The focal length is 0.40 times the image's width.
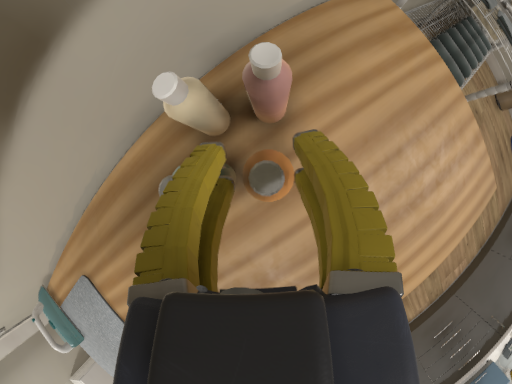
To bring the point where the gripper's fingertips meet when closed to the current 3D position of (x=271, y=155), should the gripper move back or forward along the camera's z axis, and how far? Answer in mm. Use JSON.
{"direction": "forward", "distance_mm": 36}

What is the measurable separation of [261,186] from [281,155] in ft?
0.164

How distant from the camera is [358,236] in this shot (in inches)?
2.56

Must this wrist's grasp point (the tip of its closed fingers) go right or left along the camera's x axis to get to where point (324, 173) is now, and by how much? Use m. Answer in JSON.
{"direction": "right", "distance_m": 0.029}

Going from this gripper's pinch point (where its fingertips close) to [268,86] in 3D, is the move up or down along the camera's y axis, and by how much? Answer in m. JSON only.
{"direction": "up", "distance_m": 0.079}

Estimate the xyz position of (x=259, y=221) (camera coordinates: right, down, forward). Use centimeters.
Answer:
(0.6, 4.8, 32.7)

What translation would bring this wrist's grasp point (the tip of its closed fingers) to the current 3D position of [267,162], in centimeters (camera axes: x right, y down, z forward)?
(0.4, -0.3, 0.2)

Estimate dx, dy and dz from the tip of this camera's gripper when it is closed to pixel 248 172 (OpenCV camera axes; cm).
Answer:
(-1.1, 0.1, 3.9)

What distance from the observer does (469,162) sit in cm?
27.0

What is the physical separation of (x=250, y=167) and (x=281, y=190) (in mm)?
35

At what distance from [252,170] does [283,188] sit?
0.045 meters

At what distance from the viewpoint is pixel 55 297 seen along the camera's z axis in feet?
1.465

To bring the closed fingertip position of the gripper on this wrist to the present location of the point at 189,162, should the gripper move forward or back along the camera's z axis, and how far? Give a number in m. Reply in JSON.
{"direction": "back", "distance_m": 0.026}

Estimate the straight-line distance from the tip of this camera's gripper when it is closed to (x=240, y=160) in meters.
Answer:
0.176

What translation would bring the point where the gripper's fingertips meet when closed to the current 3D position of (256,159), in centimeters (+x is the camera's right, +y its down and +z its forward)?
(-0.4, -1.1, 3.7)

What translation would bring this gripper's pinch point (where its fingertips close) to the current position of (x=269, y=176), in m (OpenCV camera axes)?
(0.006, 0.007, 0.003)

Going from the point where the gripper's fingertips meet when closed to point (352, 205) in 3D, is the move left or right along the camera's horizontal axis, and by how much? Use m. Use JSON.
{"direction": "right", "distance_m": 0.035}

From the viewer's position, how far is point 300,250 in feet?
1.072

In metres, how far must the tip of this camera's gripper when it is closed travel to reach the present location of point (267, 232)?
0.201

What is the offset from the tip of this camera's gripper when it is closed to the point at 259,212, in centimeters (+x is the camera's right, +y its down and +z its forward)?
(0.2, 5.2, 17.9)
